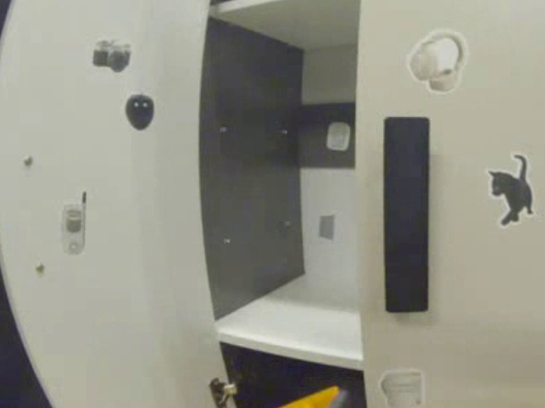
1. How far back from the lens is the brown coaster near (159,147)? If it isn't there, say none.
none
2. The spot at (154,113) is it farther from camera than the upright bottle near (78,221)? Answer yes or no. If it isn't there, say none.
none
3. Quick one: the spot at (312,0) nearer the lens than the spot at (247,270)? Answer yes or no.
yes
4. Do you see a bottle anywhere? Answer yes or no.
no
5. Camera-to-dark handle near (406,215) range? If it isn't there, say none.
0.300 m
